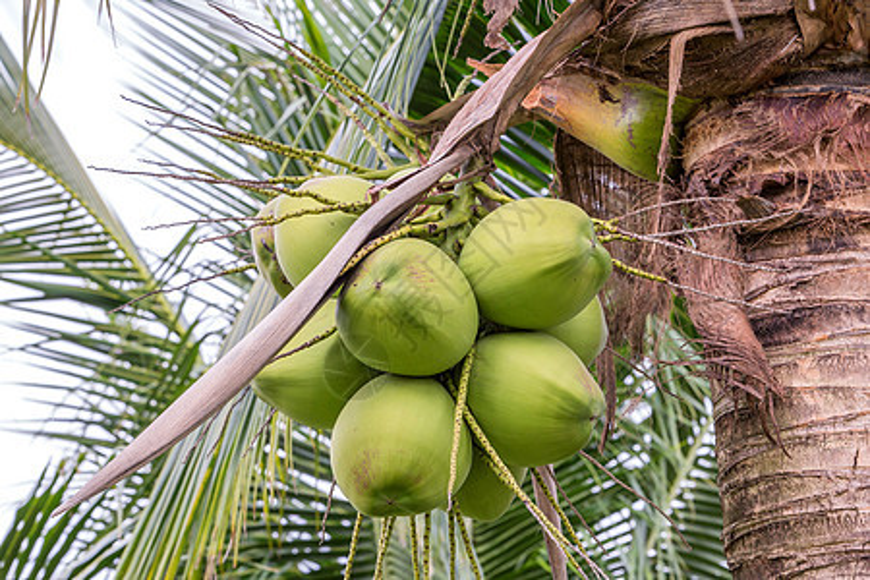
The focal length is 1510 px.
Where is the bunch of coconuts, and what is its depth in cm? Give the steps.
Location: (430, 343)
Opposite edges: (298, 335), (592, 358)
Apparent size = √((592 - 298)² + (358 - 335)²) = 295 px
Real size ≈ 37.9 cm
Distance from the camera = focal length × real size / apparent size = 1510 × 37.9 / 295 = 194.0 cm
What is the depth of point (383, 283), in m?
1.880
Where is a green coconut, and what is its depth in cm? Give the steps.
Location: (530, 263)
Opposite edges: (480, 308), (586, 215)
Apparent size = √((586 - 480)² + (308 - 215)²) = 141 px
Real size ≈ 18.3 cm
Distance from the camera = focal length × real size / apparent size = 1510 × 18.3 / 141 = 196.0 cm
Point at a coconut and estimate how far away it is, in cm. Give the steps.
Location: (397, 447)
Opposite edges: (379, 517), (414, 379)
Apparent size = √((414 - 379)² + (517 - 379)²) = 142 px
Real size ≈ 17.8 cm
Distance from the camera = focal length × real size / apparent size = 1510 × 17.8 / 142 = 189.3 cm
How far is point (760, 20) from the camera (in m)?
2.282
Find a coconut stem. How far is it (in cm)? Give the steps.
Location: (459, 420)
Opposite edges: (449, 505), (472, 347)
Apparent size = √((472 - 449)² + (505 - 347)²) = 160 px
Real size ≈ 19.9 cm
Distance from the camera = focal length × real size / apparent size = 1510 × 19.9 / 160 = 187.8 cm
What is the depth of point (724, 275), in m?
2.297
